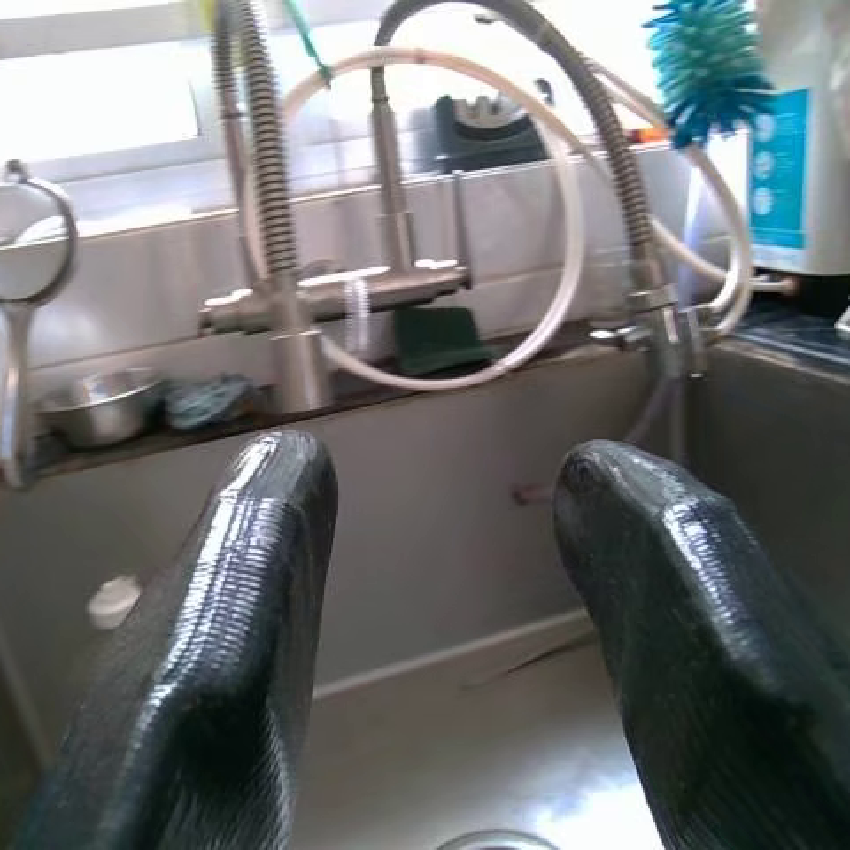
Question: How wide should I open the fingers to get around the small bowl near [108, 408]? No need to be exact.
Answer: 7 cm

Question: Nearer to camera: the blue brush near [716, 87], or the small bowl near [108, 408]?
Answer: the blue brush

